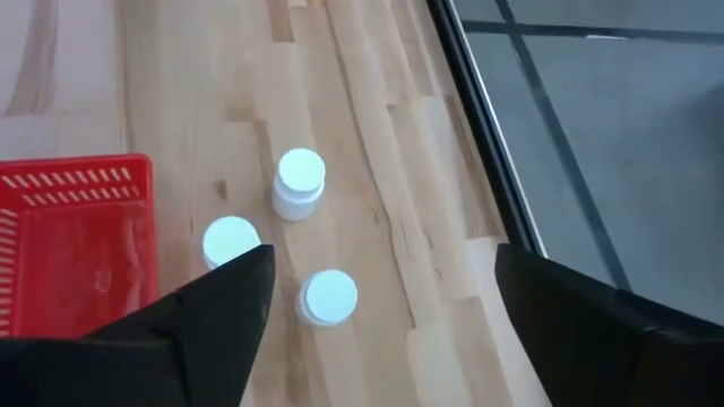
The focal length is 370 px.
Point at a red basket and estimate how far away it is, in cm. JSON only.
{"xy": [76, 201], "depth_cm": 28.9}
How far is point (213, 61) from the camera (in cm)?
37.1
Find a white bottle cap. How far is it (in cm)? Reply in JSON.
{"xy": [230, 235], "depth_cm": 25.0}
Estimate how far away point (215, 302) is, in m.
0.069
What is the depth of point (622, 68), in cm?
201.7
